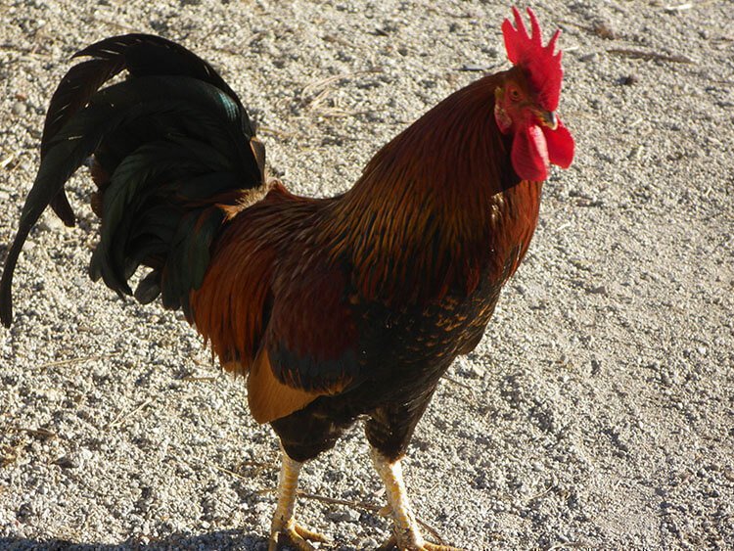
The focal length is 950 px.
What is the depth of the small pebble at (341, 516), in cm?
416.0
